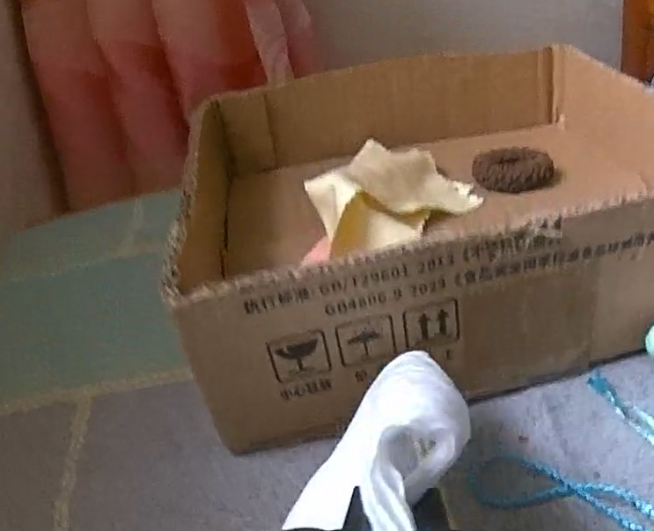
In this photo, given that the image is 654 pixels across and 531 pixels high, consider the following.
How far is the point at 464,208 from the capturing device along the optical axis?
35.8 cm

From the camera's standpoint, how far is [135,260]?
404mm

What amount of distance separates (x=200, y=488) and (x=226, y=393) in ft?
0.142

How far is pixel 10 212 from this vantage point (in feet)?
1.838

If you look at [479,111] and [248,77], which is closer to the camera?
[479,111]

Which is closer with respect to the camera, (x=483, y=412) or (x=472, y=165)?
(x=483, y=412)

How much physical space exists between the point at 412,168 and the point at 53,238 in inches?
10.37

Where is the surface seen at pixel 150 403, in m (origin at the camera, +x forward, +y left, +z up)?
(0.290, 0.082, -0.062)

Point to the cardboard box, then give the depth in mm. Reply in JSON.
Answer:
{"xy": [495, 284], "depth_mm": 229}

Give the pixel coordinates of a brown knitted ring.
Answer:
(512,167)

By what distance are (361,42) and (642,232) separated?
0.974 m

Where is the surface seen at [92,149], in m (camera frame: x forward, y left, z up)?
(0.703, 0.265, 0.135)

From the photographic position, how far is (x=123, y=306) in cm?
36.2

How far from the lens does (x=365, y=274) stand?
0.218 meters

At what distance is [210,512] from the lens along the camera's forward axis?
232 millimetres

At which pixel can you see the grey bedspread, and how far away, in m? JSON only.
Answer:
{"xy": [53, 487], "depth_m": 0.255}

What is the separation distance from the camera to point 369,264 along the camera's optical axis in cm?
21.6

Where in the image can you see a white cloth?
(407, 434)

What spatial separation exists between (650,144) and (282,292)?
0.247 meters

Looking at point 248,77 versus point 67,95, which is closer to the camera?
point 67,95

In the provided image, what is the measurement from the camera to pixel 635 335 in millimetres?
253

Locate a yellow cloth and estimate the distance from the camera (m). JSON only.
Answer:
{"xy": [383, 192], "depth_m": 0.340}
